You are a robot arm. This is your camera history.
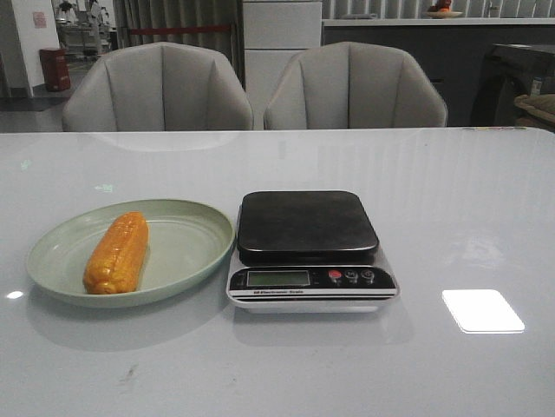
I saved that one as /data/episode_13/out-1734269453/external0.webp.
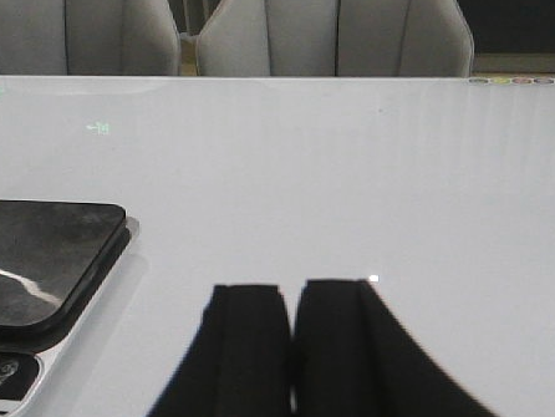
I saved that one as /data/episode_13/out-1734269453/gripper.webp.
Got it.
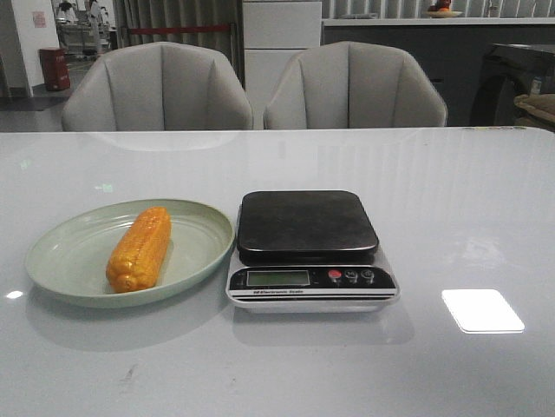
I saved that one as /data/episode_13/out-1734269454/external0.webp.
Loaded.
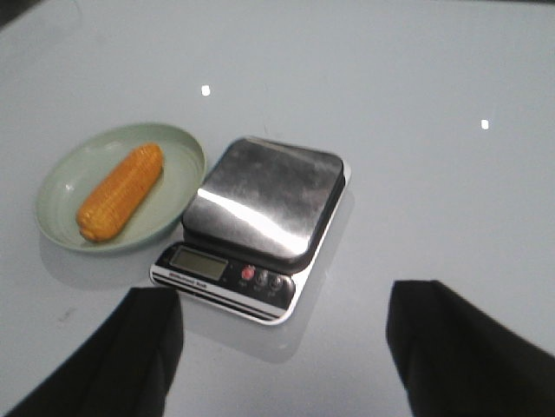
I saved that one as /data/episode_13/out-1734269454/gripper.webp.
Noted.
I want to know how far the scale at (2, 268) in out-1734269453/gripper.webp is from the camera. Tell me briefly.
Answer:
The depth is 40.2 centimeters.
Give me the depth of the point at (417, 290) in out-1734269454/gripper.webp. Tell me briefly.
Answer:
Roughly 10.4 centimeters from the viewpoint.
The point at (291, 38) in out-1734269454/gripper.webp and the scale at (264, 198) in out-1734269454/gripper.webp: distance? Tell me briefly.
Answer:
Around 40.3 centimeters, point to point.
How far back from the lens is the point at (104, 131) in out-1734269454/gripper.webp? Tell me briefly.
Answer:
I'd say 55.7 centimeters.
